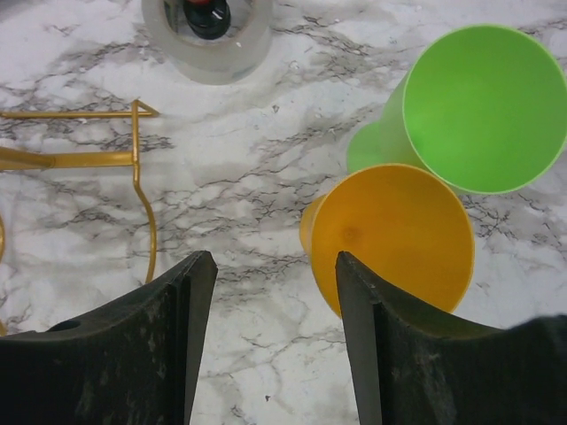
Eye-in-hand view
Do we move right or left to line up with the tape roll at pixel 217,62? Left.
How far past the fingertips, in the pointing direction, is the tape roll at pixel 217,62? 0.206 meters.
